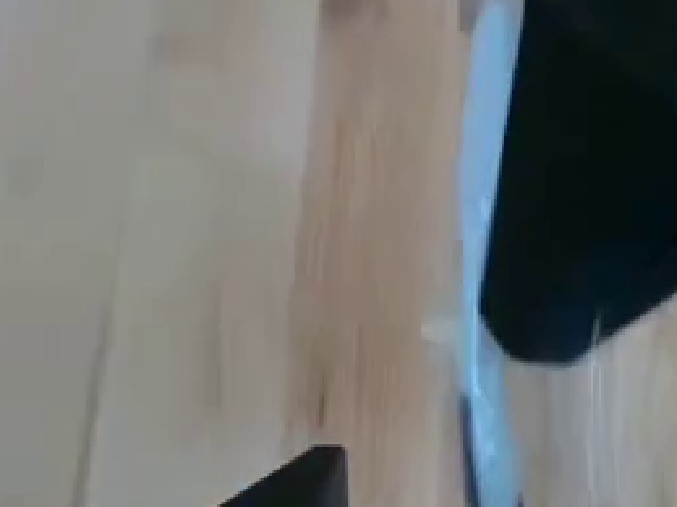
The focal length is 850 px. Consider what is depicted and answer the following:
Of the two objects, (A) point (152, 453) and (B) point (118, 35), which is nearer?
(A) point (152, 453)

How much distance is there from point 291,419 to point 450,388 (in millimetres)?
46

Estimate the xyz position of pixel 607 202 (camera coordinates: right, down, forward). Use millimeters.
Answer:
(26, -5, 81)

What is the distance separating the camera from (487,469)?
230mm

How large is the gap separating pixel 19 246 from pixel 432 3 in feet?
0.461

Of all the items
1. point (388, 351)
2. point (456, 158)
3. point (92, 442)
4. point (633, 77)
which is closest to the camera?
point (633, 77)

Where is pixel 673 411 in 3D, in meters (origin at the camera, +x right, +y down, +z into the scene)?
(0.106, 0.050, 0.254)

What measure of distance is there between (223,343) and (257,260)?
0.024 m

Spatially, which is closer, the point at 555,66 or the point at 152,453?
the point at 555,66

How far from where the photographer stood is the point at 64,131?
0.223 meters

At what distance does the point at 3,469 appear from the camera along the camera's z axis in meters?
0.196

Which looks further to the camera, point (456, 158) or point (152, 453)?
point (456, 158)

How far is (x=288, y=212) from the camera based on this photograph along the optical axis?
235 millimetres

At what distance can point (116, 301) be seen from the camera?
214mm

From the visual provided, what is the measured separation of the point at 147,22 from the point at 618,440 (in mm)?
177

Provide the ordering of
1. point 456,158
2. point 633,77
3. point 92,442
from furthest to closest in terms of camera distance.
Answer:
point 456,158, point 92,442, point 633,77

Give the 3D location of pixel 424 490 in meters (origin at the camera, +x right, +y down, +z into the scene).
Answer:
(0.023, 0.063, 0.223)

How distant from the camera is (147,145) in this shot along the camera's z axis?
9.00 inches

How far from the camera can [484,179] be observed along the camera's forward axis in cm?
25.8

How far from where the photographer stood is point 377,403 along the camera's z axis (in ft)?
0.743

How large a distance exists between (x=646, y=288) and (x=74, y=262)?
0.157 metres

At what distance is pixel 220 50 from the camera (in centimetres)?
24.2

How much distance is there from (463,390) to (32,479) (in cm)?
11.0
